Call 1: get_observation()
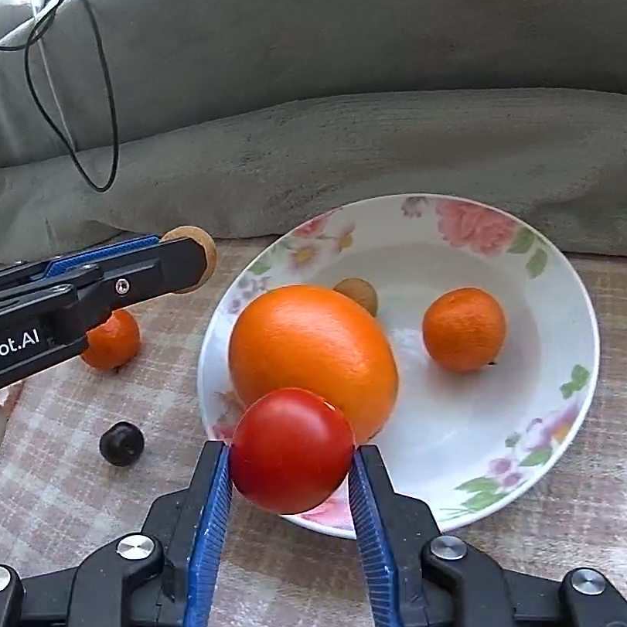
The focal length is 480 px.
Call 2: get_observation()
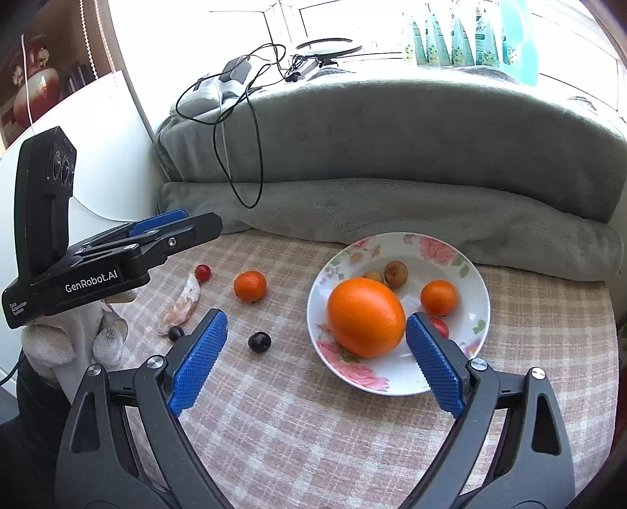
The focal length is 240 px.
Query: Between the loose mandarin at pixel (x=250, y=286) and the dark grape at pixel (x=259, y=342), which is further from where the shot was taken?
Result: loose mandarin
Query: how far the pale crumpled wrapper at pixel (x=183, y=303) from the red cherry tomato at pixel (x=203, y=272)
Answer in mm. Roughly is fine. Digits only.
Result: 61
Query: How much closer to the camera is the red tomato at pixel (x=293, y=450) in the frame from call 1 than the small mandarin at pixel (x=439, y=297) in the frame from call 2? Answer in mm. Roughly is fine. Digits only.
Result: 90
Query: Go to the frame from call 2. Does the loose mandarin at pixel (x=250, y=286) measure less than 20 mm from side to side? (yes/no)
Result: no
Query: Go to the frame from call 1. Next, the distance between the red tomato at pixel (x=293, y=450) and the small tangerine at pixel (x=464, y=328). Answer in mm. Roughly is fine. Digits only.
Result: 110
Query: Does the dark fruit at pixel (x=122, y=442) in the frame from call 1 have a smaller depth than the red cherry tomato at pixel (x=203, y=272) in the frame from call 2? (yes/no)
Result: yes
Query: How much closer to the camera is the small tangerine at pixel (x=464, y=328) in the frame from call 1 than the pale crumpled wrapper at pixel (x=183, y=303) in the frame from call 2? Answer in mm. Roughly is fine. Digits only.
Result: 105
